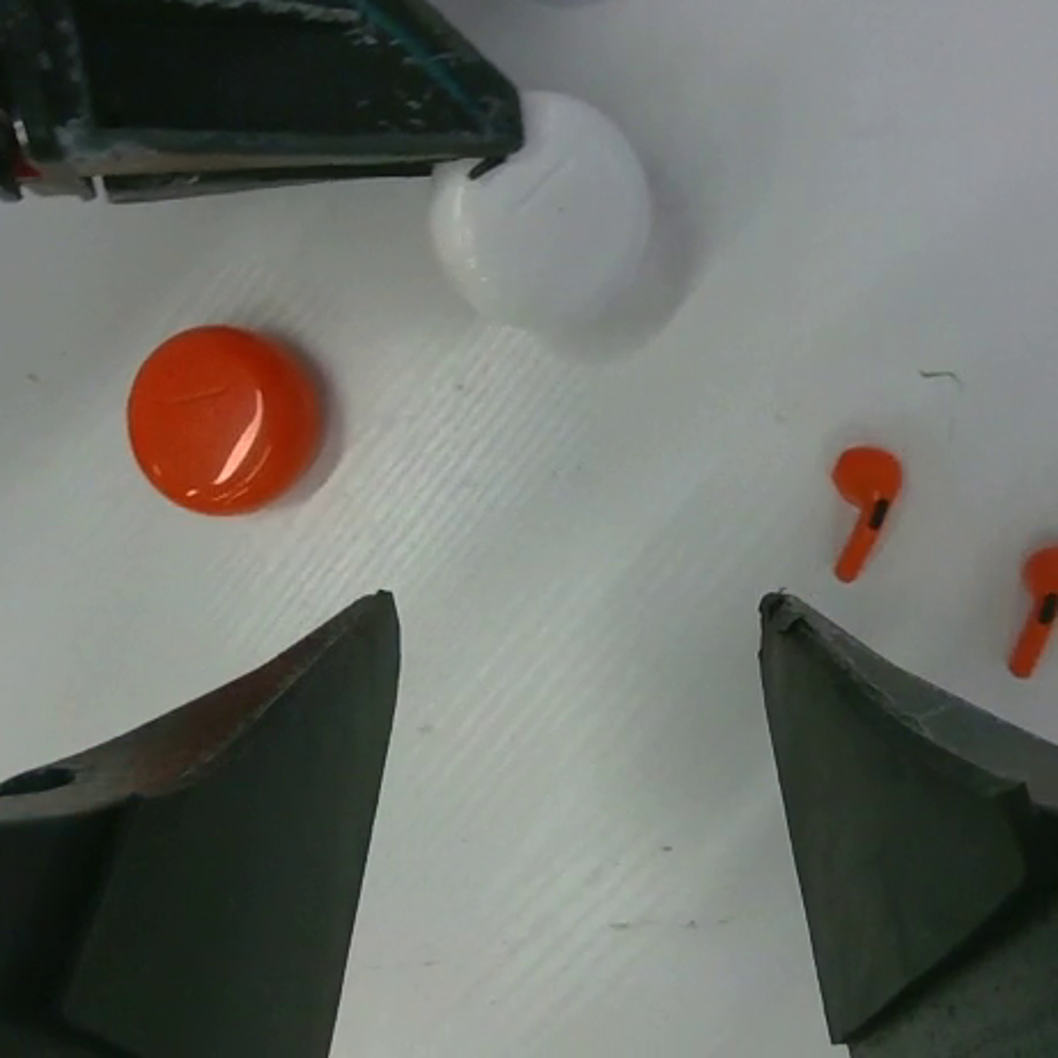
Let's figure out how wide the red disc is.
About 5 centimeters, judging by the image.
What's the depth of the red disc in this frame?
Around 22 centimeters.
